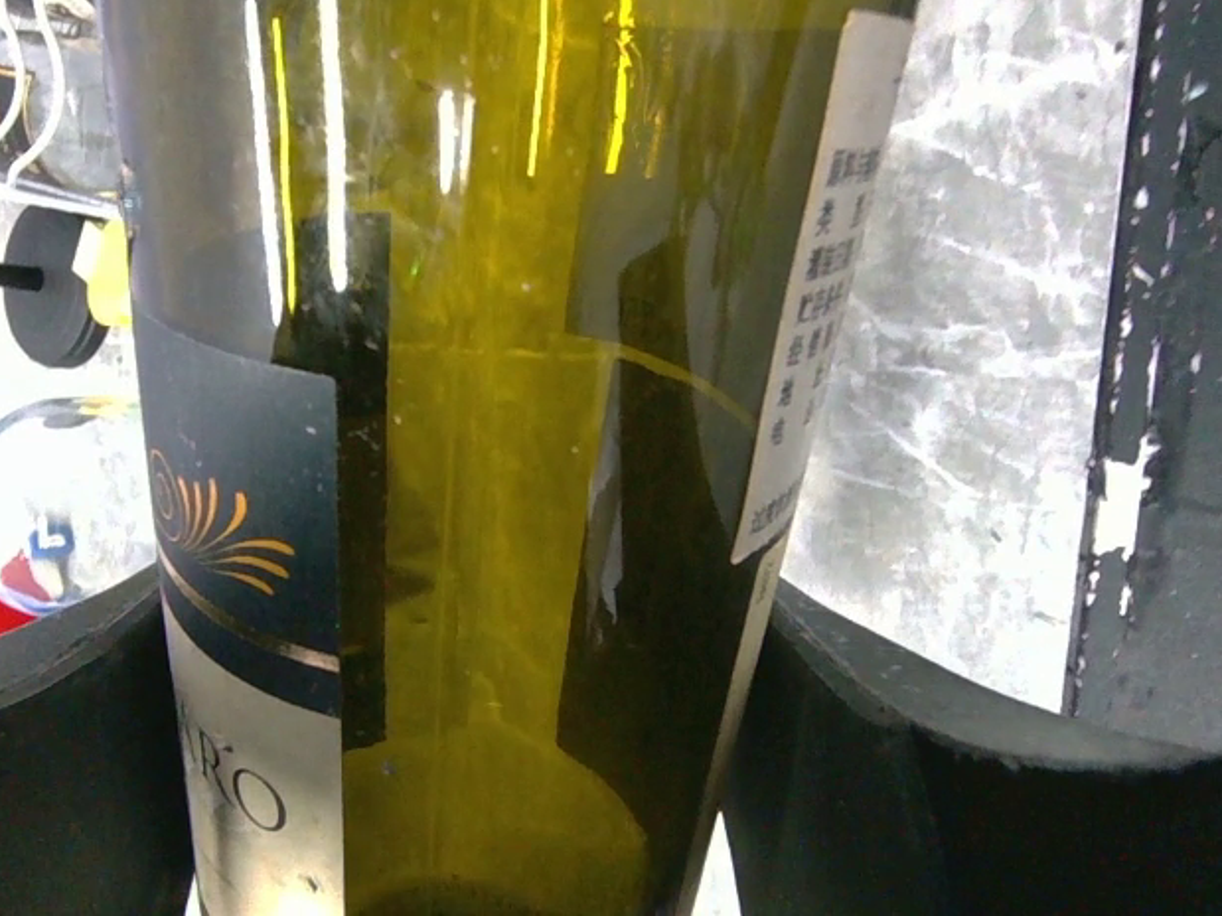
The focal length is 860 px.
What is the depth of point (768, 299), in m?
0.066
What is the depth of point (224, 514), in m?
0.070
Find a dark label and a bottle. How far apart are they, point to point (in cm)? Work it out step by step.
Dark label: at (239, 413), depth ~ 6.6 cm
Bottle: at (494, 196), depth ~ 5.8 cm
Gap across the image ~ 2.4 cm
Depth gap = 6.6 - 5.8 = 0.8 cm
Total distance = sqrt(gap across the image**2 + depth gap**2) = sqrt(2.4**2 + 0.8**2) = 2.5 cm
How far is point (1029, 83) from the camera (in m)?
0.273
